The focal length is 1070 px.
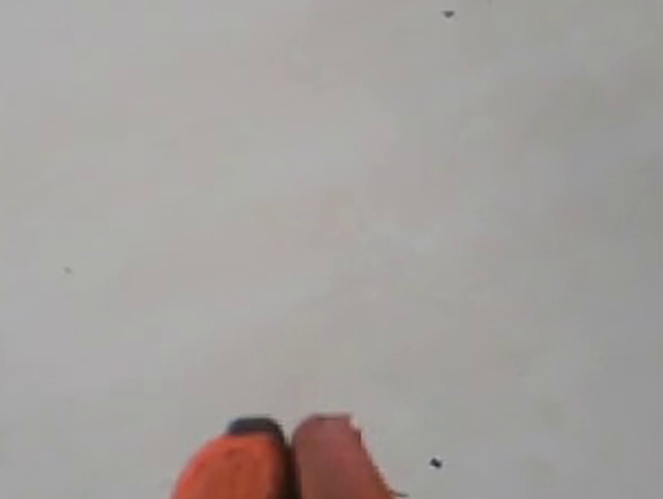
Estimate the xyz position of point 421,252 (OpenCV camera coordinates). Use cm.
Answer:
(3.7, 0.1, 44.2)

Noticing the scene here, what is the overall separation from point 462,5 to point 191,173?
0.162 m

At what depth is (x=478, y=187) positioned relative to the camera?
460 millimetres

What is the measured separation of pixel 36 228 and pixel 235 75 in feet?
0.400

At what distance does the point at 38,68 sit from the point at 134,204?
0.364 ft

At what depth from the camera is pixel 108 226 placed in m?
0.466

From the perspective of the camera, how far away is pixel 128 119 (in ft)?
1.657

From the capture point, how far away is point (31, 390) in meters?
0.419

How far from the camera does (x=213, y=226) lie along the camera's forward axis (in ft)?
1.512

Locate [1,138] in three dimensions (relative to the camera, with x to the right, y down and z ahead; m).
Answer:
(-0.157, -0.053, 0.505)

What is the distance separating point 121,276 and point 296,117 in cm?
11.2

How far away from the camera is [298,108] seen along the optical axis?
499 millimetres

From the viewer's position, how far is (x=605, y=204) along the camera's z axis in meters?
0.448

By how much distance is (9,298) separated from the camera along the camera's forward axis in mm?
447

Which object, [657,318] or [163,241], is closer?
[657,318]

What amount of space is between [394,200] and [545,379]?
0.104 m

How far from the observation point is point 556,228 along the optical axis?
0.443 metres

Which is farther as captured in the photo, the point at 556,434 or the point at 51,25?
the point at 51,25

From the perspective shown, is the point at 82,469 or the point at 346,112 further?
the point at 346,112

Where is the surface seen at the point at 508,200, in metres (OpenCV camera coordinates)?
(0.074, -0.021, 0.455)

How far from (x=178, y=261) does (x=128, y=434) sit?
0.081 m

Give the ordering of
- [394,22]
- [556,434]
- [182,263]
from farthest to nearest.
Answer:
[394,22] > [182,263] > [556,434]

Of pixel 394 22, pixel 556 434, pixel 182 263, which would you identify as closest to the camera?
pixel 556 434
